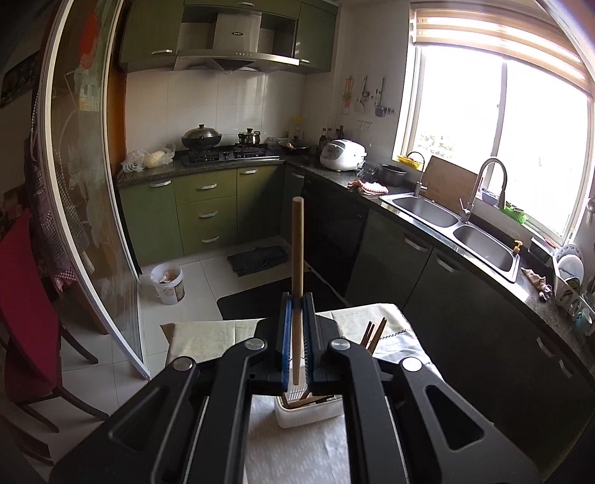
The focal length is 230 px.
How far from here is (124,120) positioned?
1.287m

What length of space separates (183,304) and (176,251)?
0.463 meters

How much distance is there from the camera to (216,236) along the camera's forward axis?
1771 millimetres

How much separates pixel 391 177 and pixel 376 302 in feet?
2.697

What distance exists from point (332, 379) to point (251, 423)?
0.388m

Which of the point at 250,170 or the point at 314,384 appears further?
the point at 250,170

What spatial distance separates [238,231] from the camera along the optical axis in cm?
186.5

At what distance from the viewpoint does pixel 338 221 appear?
1.364m

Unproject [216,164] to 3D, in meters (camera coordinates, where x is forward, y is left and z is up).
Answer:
(1.482, 0.554, 0.561)

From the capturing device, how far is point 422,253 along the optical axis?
2.986ft

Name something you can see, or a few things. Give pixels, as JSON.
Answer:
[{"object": "light wooden chopstick", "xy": [296, 253]}]

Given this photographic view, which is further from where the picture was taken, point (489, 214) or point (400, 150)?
point (400, 150)

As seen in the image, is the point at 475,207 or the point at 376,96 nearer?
the point at 475,207

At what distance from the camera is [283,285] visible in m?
1.666

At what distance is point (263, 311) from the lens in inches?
57.10

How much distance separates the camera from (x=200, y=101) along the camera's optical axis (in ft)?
5.189

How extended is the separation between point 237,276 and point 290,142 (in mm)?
1191

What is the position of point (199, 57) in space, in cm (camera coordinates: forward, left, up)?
(107.5, 65.7, 127.8)
